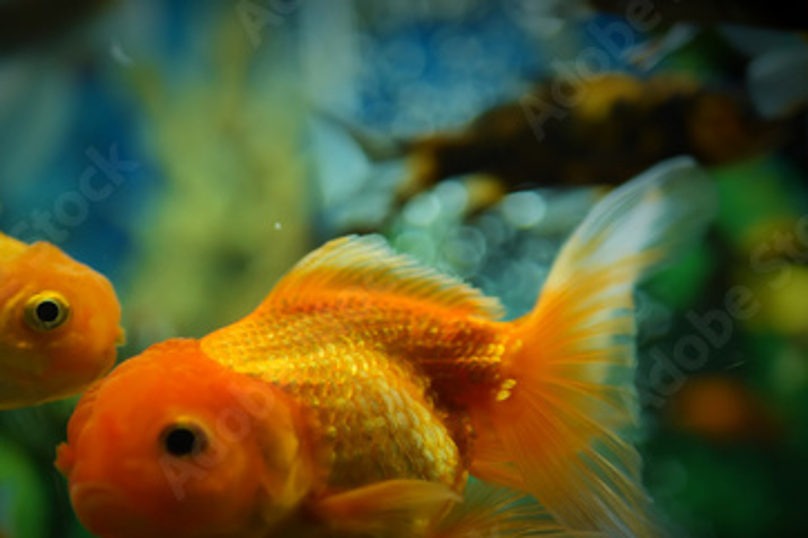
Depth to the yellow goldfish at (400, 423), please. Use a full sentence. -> The distance between the camera and the yellow goldfish at (400, 423) comes out to 16.5 centimetres.
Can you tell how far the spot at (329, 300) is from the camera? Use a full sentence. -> Looking through the camera, the spot at (329, 300) is about 17.5 centimetres away.
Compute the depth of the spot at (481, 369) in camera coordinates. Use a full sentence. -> The spot at (481, 369) appears at a camera distance of 18.1 centimetres.
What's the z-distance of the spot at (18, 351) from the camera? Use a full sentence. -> The camera sees the spot at (18, 351) at a depth of 16.5 centimetres.
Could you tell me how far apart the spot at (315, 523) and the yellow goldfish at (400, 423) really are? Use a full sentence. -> distance from the spot at (315, 523) to the yellow goldfish at (400, 423) is roughly 2.5 centimetres
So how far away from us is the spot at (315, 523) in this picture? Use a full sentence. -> The distance from the camera to the spot at (315, 523) is 15.4 centimetres.
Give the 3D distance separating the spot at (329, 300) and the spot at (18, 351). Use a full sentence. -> The 3D distance between the spot at (329, 300) and the spot at (18, 351) comes to 5.9 centimetres.
